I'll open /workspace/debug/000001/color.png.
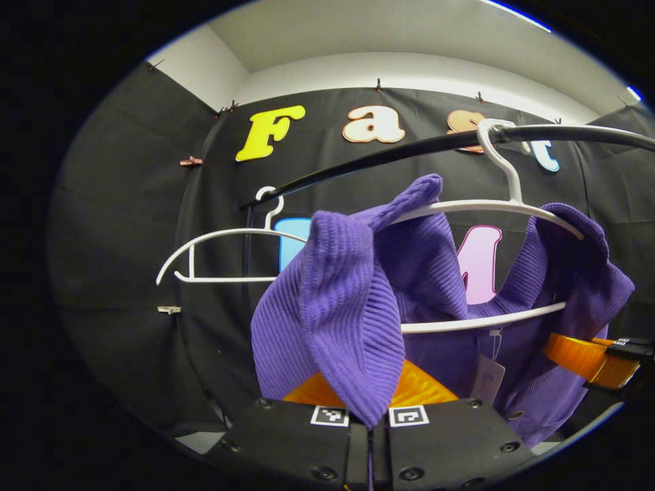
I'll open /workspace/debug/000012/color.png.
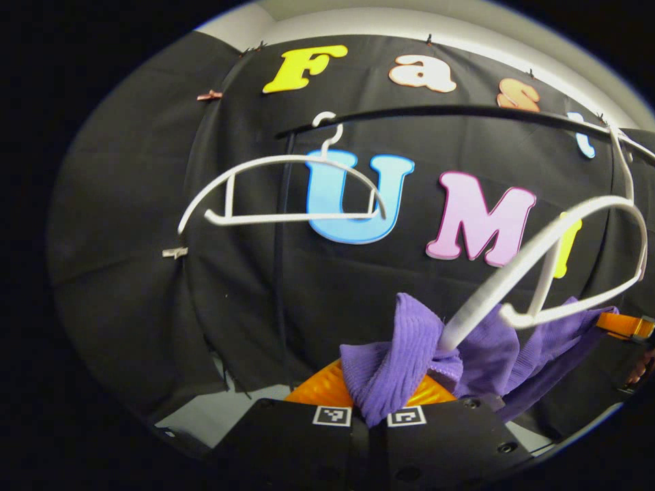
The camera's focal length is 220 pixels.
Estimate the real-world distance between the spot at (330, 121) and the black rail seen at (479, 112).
0.218 meters
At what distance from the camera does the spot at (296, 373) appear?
0.892 meters
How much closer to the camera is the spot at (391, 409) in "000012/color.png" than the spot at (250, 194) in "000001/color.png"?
0.738 meters
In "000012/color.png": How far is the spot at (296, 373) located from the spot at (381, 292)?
0.669 meters
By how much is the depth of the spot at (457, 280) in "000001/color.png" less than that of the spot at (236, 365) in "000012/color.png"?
0.755 meters
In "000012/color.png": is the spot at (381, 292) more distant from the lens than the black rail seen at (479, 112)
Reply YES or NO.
YES
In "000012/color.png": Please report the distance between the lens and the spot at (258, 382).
0.911 meters
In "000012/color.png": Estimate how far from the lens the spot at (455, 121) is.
0.496 meters
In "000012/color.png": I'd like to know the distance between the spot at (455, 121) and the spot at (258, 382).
1.555 meters
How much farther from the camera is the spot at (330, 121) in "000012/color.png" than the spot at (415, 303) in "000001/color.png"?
0.135 meters
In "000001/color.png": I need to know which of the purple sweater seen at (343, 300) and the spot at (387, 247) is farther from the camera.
the spot at (387, 247)
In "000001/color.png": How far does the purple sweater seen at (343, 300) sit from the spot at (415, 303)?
0.089 meters
